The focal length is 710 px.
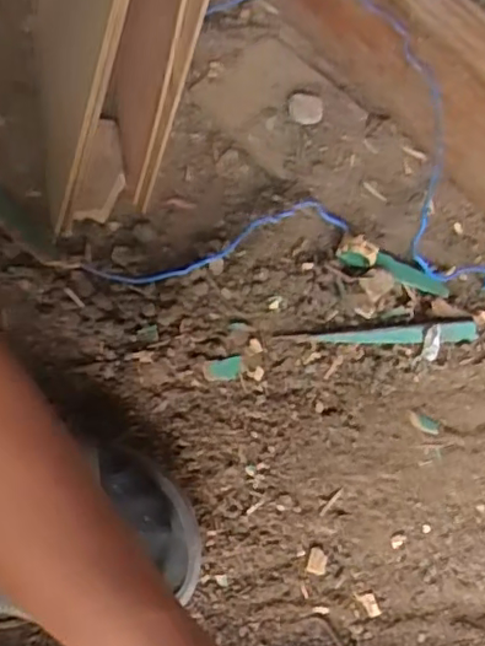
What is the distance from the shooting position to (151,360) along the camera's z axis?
469 mm

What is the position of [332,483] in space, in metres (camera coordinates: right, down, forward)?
(0.058, 0.104, 0.459)

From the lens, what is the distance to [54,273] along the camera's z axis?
0.498 m

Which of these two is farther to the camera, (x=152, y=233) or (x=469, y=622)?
(x=152, y=233)

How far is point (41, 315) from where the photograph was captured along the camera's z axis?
493 millimetres

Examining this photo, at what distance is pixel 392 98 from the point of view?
56.4 centimetres

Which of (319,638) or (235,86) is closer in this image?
(319,638)

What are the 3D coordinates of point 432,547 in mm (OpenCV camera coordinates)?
(118, 140, 444)

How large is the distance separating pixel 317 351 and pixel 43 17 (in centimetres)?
38.1

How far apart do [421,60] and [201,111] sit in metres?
0.167

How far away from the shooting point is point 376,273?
0.504 meters

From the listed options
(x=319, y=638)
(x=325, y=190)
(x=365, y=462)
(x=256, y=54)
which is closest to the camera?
(x=319, y=638)

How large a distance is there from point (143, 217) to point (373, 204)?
0.172m

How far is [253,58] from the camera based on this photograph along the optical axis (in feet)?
1.890

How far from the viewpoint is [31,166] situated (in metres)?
0.591

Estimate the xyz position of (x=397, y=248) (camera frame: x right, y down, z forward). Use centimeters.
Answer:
(11.5, -5.5, 53.9)

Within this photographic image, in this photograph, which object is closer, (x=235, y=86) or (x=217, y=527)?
(x=217, y=527)

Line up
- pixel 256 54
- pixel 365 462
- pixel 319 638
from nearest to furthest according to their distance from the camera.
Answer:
pixel 319 638 < pixel 365 462 < pixel 256 54

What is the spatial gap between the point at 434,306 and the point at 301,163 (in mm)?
141

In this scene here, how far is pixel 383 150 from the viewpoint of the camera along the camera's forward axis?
1.795ft

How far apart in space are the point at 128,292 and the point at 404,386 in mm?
199

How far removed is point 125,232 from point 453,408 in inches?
10.38

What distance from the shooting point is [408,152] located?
550 millimetres
